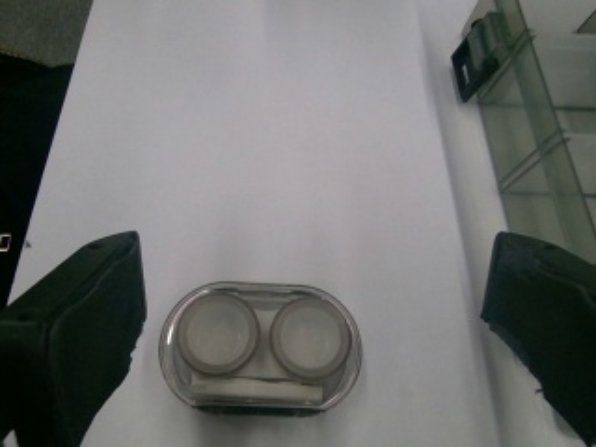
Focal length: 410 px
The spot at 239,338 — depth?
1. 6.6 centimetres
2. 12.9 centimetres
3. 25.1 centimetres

2

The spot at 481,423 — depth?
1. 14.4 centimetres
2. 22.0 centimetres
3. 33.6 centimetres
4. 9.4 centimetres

1

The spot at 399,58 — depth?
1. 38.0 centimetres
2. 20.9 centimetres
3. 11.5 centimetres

2

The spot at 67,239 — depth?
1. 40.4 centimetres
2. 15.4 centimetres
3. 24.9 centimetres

2

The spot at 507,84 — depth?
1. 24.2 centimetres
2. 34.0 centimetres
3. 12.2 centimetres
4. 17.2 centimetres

4

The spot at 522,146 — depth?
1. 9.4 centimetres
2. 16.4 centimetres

2

